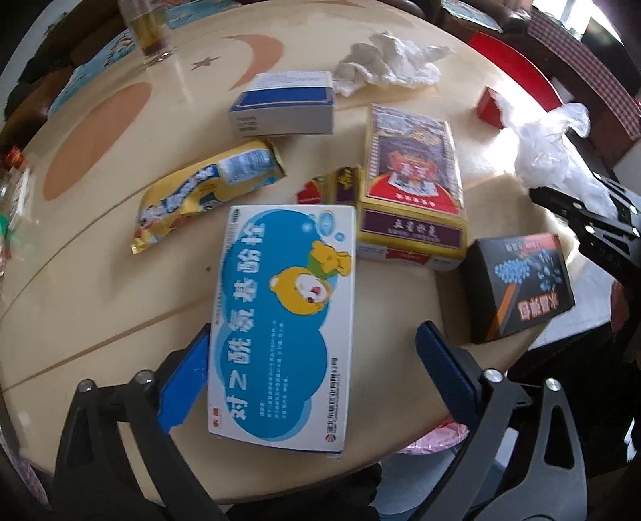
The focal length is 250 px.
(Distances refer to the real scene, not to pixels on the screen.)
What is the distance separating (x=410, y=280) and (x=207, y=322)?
4.35 inches

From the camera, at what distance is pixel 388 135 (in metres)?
0.13

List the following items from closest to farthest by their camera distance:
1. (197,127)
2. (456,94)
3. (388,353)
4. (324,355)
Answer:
(324,355) → (388,353) → (197,127) → (456,94)

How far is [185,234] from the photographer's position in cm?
13.4

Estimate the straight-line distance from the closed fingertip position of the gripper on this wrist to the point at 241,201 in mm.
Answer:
84

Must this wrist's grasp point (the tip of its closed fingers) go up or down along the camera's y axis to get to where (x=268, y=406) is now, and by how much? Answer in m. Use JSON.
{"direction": "down", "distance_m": 0.024}

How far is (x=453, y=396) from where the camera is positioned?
71 millimetres

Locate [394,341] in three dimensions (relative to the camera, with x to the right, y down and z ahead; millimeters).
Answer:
(37, 43, 117)

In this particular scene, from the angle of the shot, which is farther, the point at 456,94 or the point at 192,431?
the point at 456,94

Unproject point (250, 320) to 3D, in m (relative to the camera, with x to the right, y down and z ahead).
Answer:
(-0.029, 0.025, 0.096)

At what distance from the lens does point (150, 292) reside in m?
0.12

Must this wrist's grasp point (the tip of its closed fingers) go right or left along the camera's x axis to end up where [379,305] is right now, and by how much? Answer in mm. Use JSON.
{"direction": "right", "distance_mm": 30}

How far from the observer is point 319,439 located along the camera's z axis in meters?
0.08

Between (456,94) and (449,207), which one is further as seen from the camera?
(456,94)

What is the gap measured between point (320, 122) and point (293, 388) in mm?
134

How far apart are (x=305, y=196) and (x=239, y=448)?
147mm

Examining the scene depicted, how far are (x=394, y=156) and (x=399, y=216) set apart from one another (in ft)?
0.13

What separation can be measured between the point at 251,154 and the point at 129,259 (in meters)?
0.11

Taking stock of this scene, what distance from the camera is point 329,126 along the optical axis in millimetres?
127

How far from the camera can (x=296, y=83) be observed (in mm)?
140

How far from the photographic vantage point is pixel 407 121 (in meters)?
0.14

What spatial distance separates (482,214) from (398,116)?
88 mm

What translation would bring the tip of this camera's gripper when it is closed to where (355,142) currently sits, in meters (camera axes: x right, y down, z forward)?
(0.025, -0.115, 0.027)

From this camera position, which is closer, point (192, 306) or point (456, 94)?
point (192, 306)

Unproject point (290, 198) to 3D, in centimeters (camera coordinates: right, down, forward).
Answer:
(-1.8, -3.5, 14.1)

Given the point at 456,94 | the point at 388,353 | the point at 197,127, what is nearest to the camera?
the point at 388,353

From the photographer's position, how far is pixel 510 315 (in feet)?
0.30
